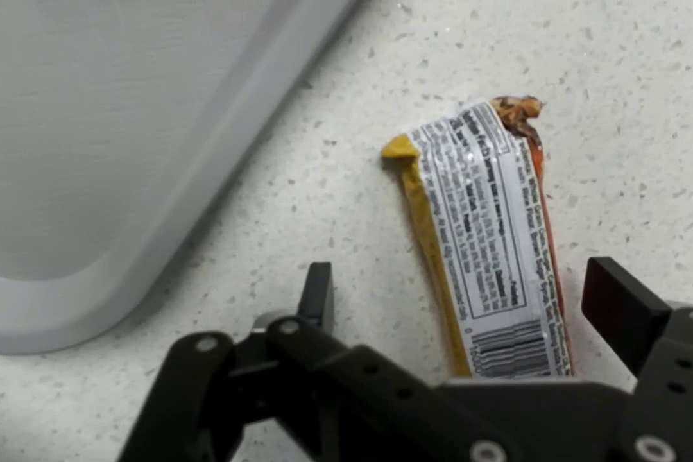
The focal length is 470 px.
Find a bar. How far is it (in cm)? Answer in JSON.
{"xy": [488, 238], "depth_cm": 14.5}
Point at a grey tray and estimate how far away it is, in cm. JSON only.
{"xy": [85, 129], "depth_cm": 14.9}
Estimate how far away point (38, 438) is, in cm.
18.5
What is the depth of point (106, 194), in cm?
15.6
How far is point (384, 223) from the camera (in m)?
0.168
